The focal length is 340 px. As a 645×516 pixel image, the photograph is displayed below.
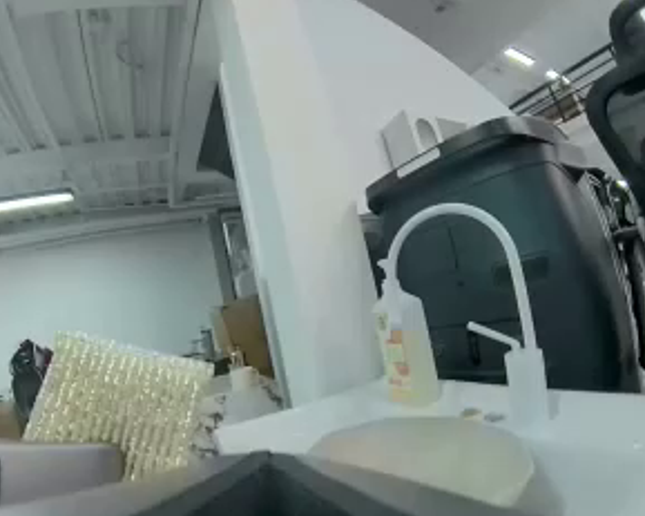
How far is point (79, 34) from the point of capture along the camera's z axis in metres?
1.492

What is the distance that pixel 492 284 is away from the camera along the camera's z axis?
0.739m

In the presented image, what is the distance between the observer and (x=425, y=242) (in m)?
0.880

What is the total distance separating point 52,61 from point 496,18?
556.5 centimetres

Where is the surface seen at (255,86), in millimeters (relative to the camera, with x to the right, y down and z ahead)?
(-182, -497, 912)

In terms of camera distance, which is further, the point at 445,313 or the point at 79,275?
the point at 79,275

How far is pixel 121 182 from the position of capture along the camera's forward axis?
3104 millimetres

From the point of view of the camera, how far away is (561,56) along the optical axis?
14.720 ft

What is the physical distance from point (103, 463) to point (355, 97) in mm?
2475

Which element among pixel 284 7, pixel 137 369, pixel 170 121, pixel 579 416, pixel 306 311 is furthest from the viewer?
pixel 170 121

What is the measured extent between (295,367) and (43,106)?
254.1 cm

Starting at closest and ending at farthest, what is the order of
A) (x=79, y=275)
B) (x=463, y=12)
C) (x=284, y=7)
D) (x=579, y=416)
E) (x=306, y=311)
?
(x=579, y=416) < (x=306, y=311) < (x=284, y=7) < (x=79, y=275) < (x=463, y=12)

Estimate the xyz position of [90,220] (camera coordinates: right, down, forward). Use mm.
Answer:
(-2522, -469, 3198)

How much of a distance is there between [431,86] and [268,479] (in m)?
3.128

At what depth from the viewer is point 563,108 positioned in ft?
15.767

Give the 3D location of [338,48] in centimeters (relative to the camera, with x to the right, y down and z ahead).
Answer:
(14.2, -154.8, 232.5)

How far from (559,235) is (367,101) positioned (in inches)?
76.42

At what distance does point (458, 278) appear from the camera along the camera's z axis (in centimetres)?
80.5

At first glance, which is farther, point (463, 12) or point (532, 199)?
point (463, 12)

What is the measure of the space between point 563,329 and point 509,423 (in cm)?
29.4

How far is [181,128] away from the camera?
97.88 inches

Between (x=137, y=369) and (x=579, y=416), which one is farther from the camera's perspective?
(x=579, y=416)

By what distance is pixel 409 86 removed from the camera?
2532 mm
